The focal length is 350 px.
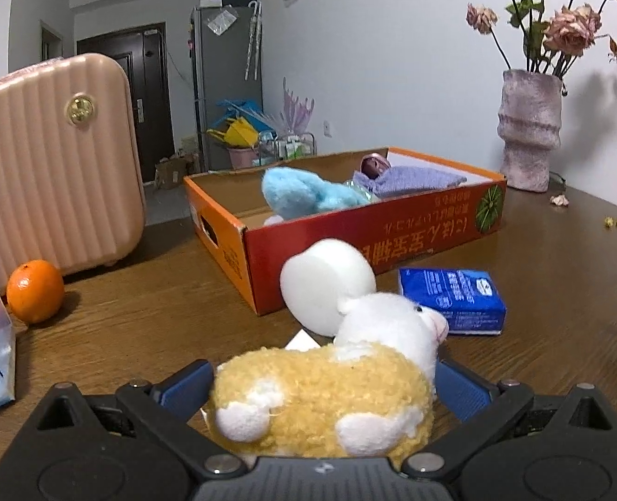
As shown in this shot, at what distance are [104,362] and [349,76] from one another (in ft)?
5.28

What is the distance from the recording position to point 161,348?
226 millimetres

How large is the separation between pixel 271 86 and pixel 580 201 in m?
2.43

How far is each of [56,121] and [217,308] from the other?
24.5 cm

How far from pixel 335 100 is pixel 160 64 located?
326.4 centimetres

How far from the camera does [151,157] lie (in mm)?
4123

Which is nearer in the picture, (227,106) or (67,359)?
(67,359)

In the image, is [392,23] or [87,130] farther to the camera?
[392,23]

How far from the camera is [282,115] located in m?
2.39

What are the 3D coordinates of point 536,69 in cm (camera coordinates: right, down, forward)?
(40.6, -34.1, 46.9)

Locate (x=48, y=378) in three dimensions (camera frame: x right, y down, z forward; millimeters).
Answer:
(-194, 89, 190)

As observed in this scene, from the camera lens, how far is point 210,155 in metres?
2.77

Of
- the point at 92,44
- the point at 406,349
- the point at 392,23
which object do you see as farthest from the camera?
the point at 92,44

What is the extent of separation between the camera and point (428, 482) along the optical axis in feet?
0.16

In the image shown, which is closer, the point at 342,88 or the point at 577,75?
the point at 577,75

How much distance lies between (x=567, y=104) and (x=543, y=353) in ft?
2.44

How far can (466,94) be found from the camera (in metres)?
0.92

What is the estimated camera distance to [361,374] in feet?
0.40

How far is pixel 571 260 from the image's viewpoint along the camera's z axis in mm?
316

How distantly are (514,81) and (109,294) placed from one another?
0.71 meters

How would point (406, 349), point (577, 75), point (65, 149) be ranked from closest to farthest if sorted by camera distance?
point (406, 349)
point (65, 149)
point (577, 75)

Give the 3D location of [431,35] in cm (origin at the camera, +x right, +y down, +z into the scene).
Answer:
(40.4, -74.5, 97.0)

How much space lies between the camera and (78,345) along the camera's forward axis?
8.92 inches
